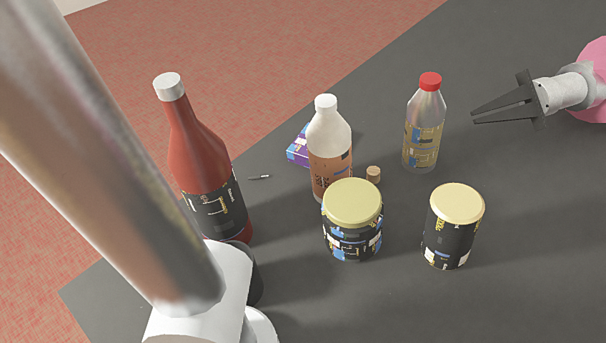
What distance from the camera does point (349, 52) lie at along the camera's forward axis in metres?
2.083

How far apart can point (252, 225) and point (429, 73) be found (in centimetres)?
35.8

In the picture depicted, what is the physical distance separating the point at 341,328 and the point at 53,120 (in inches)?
18.07

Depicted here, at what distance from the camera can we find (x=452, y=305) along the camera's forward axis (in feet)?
1.894

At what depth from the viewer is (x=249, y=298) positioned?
585 millimetres

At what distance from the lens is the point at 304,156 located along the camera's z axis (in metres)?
0.749

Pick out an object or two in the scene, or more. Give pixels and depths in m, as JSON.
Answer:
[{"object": "can", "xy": [451, 225], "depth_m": 0.528}, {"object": "bottle", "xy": [328, 146], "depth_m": 0.604}, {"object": "cylinder", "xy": [373, 174], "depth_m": 0.712}]

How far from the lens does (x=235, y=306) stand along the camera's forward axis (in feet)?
1.356

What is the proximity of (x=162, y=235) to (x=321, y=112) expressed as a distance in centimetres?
32.4

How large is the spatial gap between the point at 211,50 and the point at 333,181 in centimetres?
176.6

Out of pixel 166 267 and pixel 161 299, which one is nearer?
pixel 166 267

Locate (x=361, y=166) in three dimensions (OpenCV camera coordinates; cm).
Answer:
(10.3, -0.9, 75.8)

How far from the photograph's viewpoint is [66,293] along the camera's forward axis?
648 millimetres

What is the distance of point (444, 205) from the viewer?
1.766 ft

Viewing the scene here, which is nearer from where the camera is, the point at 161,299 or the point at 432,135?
the point at 161,299

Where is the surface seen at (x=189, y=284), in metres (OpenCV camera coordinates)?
(-0.094, 0.093, 0.356)

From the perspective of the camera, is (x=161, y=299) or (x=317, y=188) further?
(x=317, y=188)

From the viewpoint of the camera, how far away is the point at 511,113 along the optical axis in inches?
26.31
